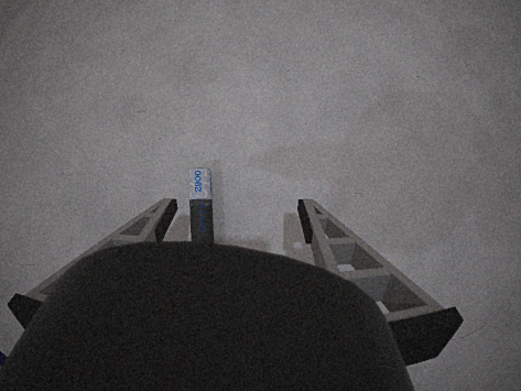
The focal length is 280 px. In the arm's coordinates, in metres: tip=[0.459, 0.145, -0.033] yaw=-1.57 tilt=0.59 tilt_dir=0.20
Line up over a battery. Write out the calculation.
Battery: at (201, 205)
Going straight down, the gripper lands at: (252, 209)
Error right in the picture ≈ -0.029 m
Error up in the picture ≈ 0.002 m
Picture right, in the arm's axes = (cos(yaw), sin(yaw)) = (cos(-1.57), sin(-1.57)) = (0.001, -1.000)
Picture up, in the arm's axes = (-sin(yaw), cos(yaw)) = (1.000, 0.001)
Move = error right × picture right + error up × picture up = -0.029 × (0.001, -1.000) + 0.002 × (1.000, 0.001) = (0.002, 0.029) m
New position = tip + move = (0.459, 0.145) + (0.002, 0.029) = (0.461, 0.174) m
Distance to move = √(0.002² + 0.029²) = 0.029 m
Lined up already (within 0.02 m)? 0.029 ≥ 0.02, so no
